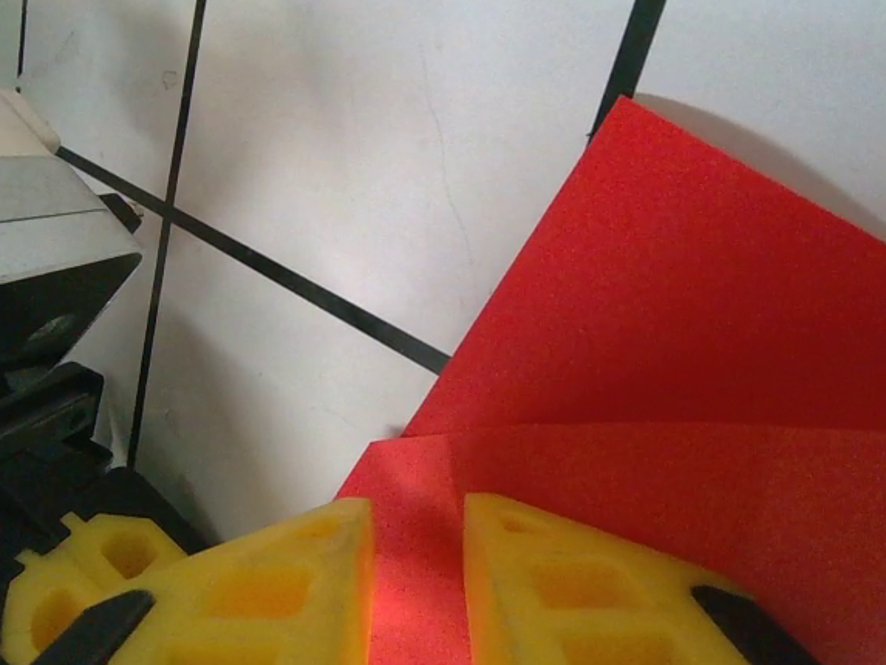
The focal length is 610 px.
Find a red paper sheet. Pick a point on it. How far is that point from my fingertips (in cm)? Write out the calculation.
Where the fingertips would meet: pixel (418, 527), depth ≈ 9.3 cm
Red paper sheet: pixel (678, 288), depth ≈ 7.2 cm
Forward = object depth - fingertip depth = 7.2 - 9.3 = -2.1 cm
Right of the fingertips ≈ 3.0 cm
Down from the fingertips ≈ -3.6 cm
Distance = √(forward² + right² + down²) = √((-2.1)² + 3.0² + (-3.6)²) = 5.1 cm
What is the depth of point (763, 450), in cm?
6.8
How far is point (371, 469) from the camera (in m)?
0.10
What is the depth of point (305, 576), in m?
0.07
